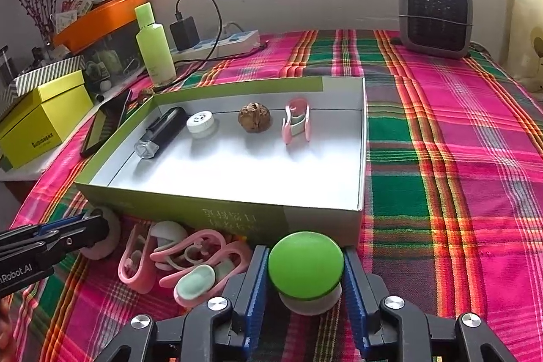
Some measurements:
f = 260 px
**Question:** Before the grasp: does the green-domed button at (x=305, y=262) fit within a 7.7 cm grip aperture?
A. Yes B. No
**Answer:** A

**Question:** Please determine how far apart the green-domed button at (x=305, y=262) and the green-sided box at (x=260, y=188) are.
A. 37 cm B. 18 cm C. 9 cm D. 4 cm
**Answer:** C

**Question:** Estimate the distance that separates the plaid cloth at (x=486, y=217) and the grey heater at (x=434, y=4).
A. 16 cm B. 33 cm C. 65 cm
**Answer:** B

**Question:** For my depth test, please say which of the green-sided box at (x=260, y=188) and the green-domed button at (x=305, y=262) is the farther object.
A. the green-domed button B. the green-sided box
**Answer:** B

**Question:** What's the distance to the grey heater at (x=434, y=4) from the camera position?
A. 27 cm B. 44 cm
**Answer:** A

